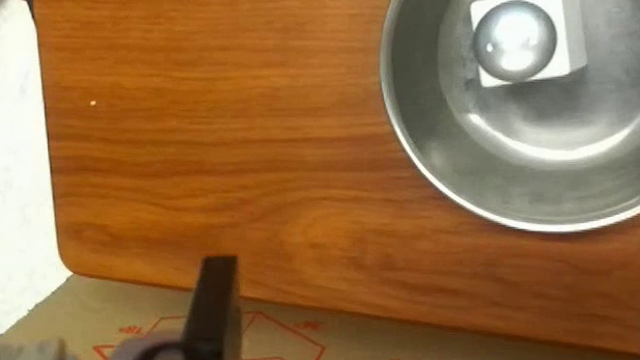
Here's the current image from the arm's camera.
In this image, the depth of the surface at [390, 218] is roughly 35 centimeters.
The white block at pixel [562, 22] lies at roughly 25 centimeters from the camera.
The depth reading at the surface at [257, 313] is 40 centimeters.
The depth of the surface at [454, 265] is 35 centimeters.
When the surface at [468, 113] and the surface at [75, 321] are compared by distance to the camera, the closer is the surface at [468, 113].
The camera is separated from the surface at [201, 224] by 39 centimeters.
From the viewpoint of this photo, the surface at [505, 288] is 34 centimeters away.
